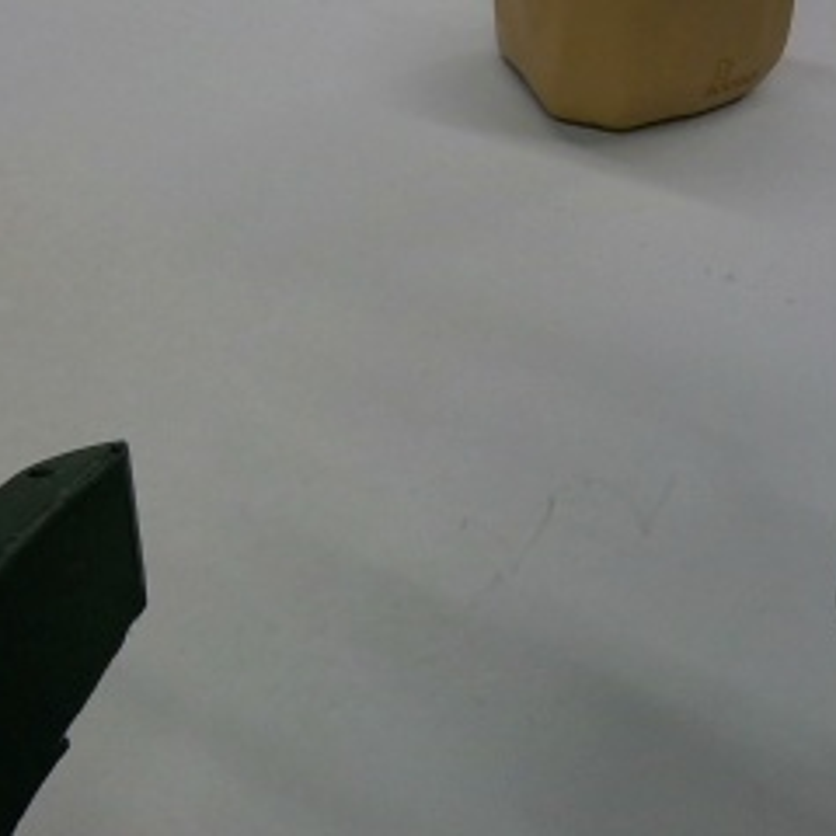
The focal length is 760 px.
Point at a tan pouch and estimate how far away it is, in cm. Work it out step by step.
Position in the image: (628, 64)
Edge pixels: (513, 64), (775, 64)
Size in the image = 775 − 513 = 262 px
True size ≈ 7.3 cm
Depth = focal length × true size ÷ size in the image = 760 × 7.3 ÷ 262 = 21.2 cm
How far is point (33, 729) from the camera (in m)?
0.07
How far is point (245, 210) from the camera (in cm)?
19.7
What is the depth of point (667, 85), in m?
0.20
